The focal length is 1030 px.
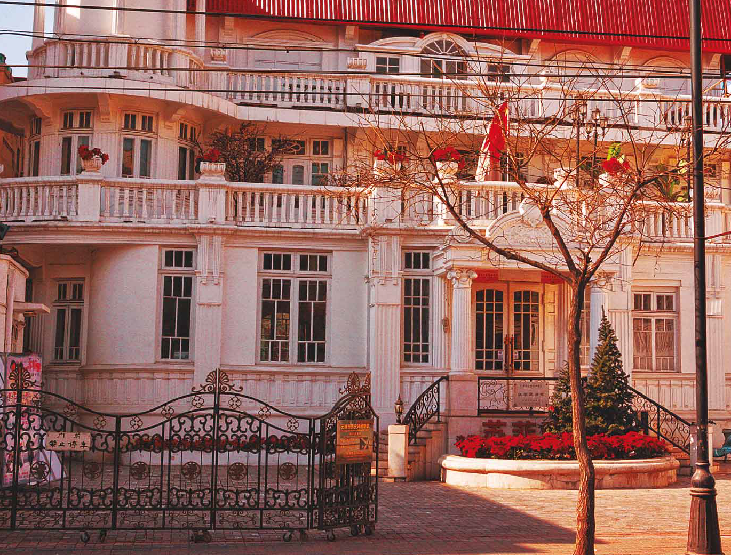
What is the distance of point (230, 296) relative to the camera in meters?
22.6

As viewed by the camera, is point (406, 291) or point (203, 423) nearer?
point (203, 423)

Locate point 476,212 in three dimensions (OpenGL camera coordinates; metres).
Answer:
(2.41, 1.40, -22.35)

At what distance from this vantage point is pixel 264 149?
25221mm

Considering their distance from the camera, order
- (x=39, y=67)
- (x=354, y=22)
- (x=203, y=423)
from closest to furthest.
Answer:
(x=203, y=423) → (x=39, y=67) → (x=354, y=22)

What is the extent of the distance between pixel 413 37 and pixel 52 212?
1076 centimetres

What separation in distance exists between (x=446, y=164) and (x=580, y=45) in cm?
811

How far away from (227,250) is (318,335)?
280cm

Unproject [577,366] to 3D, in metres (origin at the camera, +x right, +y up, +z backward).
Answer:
(2.46, -1.02, -11.97)

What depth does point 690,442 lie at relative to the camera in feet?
68.7

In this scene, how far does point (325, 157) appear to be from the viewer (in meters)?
26.1

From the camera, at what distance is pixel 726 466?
2258 centimetres

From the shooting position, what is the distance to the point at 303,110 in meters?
24.8

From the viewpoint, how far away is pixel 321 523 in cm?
1284

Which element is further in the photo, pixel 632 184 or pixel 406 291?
pixel 406 291

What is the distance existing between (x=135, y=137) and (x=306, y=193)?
178 inches

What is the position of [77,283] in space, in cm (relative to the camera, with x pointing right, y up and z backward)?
(-657, -13, -2339)

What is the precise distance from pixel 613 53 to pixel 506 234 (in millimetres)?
9673

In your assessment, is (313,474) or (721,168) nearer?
(313,474)

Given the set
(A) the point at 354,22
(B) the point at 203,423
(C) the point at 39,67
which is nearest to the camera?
(B) the point at 203,423

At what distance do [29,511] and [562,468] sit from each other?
919 centimetres

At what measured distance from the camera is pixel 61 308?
23453 millimetres

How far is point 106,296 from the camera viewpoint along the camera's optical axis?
22.6 m
